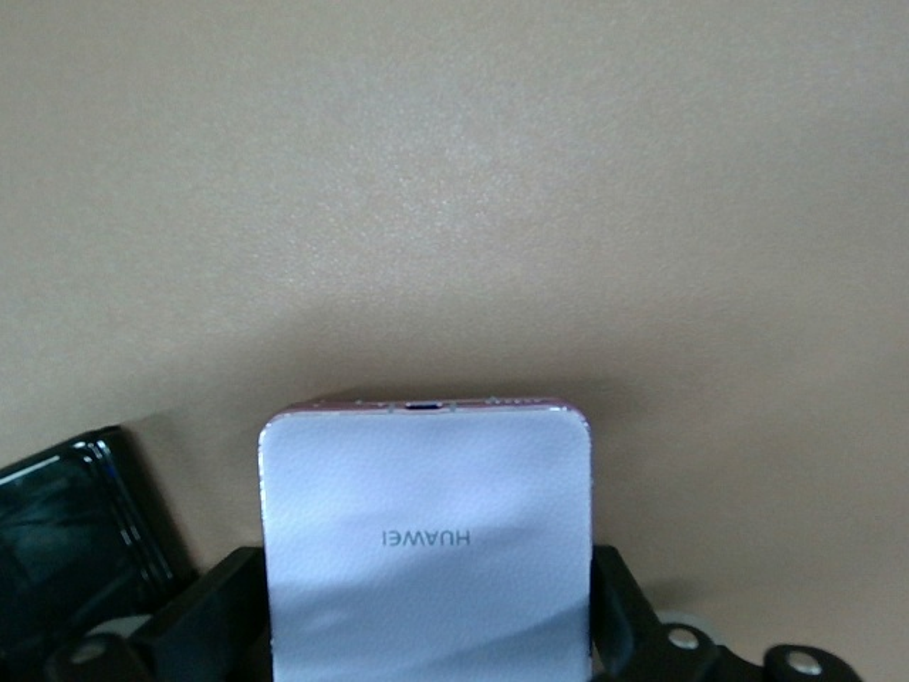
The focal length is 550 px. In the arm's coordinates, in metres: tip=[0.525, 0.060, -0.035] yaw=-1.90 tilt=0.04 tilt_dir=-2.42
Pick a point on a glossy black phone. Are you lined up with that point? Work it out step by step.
Glossy black phone: at (71, 527)
Going straight down, the gripper lands at: (424, 555)
Error right in the picture ~ -0.080 m
Error up in the picture ~ 0.026 m
Picture right, in the arm's axes = (cos(yaw), sin(yaw)) = (cos(-1.90), sin(-1.90)) = (-0.323, -0.946)
Picture up, in the arm's axes = (-sin(yaw), cos(yaw)) = (0.946, -0.323)
Move = error right * picture right + error up * picture up = -0.080 * (-0.323, -0.946) + 0.026 * (0.946, -0.323) = (0.050, 0.067) m
New position = tip + move = (0.525, 0.060) + (0.050, 0.067) = (0.575, 0.127) m
Distance to move = sqrt(0.050**2 + 0.067**2) = 0.084 m
Lined up (within 0.02 m)? 0.084 >= 0.02, so no
